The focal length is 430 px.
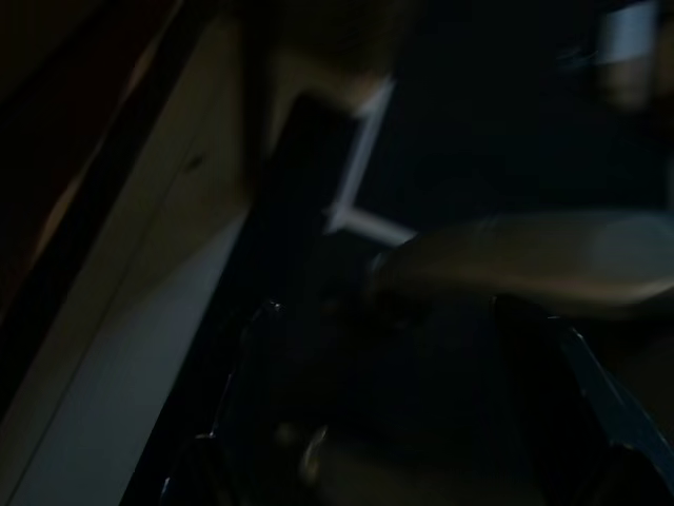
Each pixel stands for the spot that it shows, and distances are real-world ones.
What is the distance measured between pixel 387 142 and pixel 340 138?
0.345 feet

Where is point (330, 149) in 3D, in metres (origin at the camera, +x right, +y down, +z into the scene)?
(-0.023, -0.212, 0.889)

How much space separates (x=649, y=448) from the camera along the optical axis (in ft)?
0.21

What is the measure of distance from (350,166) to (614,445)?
850 millimetres

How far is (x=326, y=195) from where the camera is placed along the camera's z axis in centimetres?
85.3

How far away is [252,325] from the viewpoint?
0.10 meters

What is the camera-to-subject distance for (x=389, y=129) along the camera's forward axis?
3.099ft

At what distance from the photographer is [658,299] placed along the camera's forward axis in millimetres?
253

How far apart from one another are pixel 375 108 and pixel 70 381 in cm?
78.4

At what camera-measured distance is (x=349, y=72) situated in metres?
0.90

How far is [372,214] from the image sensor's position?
0.86m

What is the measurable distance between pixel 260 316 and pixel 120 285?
68.7cm

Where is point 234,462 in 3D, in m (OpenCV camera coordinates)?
(-0.018, 0.036, 0.072)

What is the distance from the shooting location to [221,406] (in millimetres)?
75

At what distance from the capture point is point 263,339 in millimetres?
98

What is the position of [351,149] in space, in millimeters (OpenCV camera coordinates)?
(21, -215, 902)
